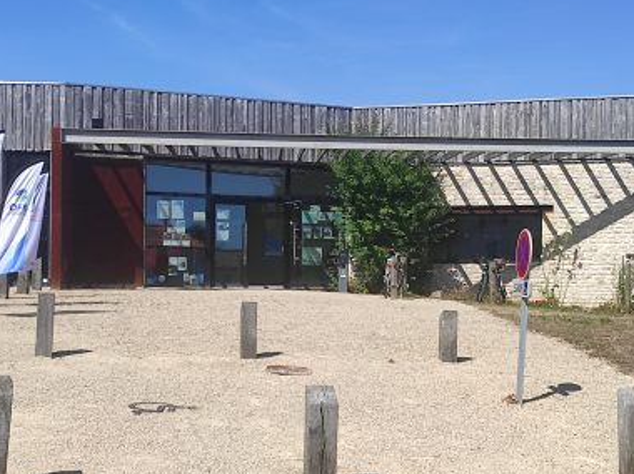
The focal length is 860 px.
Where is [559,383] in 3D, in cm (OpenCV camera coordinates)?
(298, 179, 1053)

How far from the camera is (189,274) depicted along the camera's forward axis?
20.9 m

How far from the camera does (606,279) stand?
20.4 m

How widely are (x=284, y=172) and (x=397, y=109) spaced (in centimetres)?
418

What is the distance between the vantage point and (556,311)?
19.1 meters

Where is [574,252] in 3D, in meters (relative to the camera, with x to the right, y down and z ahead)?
(6.15, 0.38, 20.59)

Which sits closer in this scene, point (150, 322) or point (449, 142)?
point (150, 322)

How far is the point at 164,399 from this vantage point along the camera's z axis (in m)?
9.01

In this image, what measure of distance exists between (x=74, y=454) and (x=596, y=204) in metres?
16.2

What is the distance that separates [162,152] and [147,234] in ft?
6.49

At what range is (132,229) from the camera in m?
20.3

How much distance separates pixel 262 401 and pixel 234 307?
725cm

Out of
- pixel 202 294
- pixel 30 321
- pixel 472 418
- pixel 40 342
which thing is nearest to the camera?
pixel 472 418

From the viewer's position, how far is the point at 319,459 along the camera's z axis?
246 inches

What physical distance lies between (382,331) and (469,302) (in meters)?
6.14

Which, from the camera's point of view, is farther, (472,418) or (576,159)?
(576,159)

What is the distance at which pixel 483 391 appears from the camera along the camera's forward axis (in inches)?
395

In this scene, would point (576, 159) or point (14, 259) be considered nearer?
point (14, 259)

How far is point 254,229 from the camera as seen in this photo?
21.6m

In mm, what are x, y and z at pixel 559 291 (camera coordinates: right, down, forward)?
(5815, 1302, 20649)

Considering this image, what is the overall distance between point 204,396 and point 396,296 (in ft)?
37.2

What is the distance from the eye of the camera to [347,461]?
287 inches

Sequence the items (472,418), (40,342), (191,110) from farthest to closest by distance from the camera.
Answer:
1. (191,110)
2. (40,342)
3. (472,418)
